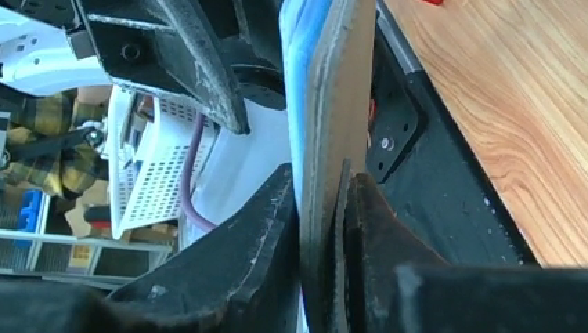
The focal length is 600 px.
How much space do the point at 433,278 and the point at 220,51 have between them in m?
0.134

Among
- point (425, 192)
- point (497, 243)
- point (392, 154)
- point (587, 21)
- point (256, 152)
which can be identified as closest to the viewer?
point (587, 21)

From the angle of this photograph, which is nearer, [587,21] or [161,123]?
[587,21]

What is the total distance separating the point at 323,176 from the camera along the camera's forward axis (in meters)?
0.111

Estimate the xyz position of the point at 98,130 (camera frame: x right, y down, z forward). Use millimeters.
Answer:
(-425, -83, 1350)

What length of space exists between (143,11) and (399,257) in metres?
0.138

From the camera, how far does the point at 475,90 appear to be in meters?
0.380

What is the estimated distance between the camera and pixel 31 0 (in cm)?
31.8

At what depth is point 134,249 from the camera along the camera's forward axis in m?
4.302

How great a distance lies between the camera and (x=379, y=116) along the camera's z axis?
18.56 inches

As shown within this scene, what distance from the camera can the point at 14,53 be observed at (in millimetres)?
501

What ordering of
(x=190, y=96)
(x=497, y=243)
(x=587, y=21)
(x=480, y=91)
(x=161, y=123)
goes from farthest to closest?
(x=161, y=123) → (x=480, y=91) → (x=497, y=243) → (x=587, y=21) → (x=190, y=96)

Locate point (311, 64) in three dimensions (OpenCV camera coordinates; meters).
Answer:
(0.003, -0.018, 0.103)

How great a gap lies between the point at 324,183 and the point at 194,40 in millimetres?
70

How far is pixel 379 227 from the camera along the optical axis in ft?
0.330

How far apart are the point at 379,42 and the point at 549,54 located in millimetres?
190

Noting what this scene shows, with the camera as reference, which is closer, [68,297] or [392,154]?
[68,297]

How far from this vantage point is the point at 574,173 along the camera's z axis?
0.974ft

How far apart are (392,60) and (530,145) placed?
173mm

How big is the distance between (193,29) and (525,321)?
0.464 feet

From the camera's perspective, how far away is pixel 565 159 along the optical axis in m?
0.304

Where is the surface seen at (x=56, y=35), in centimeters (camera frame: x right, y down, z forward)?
(-18.8, -10.6, 48.2)
